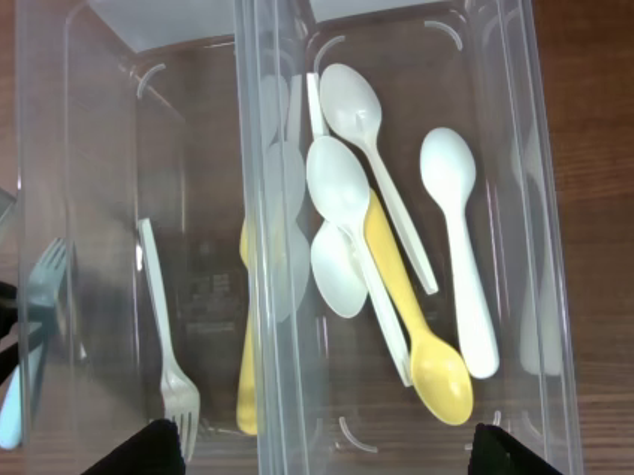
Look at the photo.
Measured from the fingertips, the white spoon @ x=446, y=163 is 24.2cm away.
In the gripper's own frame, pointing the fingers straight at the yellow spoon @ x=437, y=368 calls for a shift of 6.7cm right and 10.5cm down.
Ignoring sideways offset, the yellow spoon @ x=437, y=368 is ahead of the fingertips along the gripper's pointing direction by 16.8cm.
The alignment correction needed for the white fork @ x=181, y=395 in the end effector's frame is 9.8cm left and 14.3cm down.
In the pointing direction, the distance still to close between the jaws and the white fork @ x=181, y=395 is 18.9cm.
